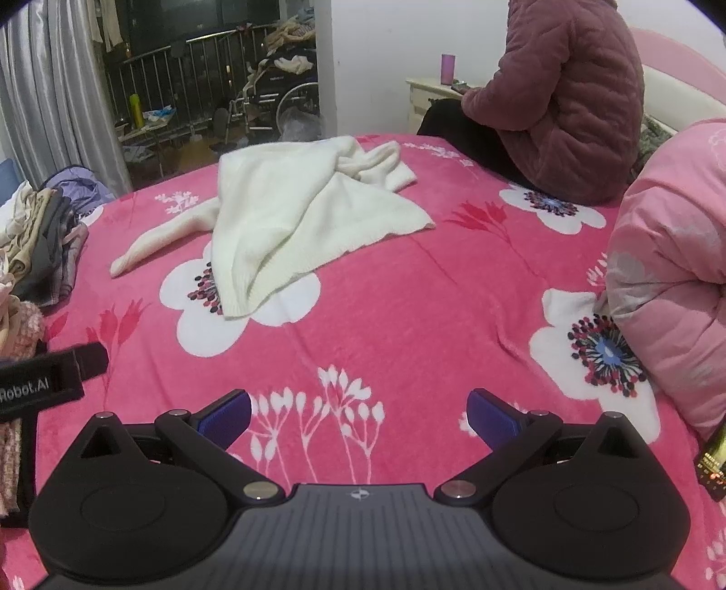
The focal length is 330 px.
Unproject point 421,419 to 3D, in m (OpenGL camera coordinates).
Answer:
(0.054, -0.094, -0.284)

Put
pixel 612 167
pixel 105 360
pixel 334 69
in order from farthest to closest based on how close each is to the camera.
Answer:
pixel 334 69 > pixel 612 167 > pixel 105 360

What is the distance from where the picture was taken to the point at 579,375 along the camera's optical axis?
0.306 m

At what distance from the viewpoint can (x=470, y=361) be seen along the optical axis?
327mm

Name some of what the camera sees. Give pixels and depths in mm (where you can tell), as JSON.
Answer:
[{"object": "white sweater", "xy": [295, 218], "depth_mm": 465}, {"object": "pink quilt", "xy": [672, 272]}, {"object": "seated person", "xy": [567, 91], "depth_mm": 469}]

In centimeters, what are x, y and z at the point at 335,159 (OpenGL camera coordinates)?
(-4.1, 25.4, -52.5)

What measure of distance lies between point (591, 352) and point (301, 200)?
1.447ft

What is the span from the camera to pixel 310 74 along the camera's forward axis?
63.45 inches

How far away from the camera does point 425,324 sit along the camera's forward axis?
0.365 metres

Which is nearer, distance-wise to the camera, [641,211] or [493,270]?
[641,211]

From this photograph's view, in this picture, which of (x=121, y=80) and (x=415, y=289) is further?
(x=121, y=80)

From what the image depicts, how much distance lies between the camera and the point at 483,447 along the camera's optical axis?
26.1 centimetres

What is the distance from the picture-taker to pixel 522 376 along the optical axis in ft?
1.016

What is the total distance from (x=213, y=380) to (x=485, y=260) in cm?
37.4

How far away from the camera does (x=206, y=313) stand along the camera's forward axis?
0.383m

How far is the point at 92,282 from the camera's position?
0.437 metres

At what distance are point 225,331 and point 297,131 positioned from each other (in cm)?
176.8

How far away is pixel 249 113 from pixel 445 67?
123.5cm
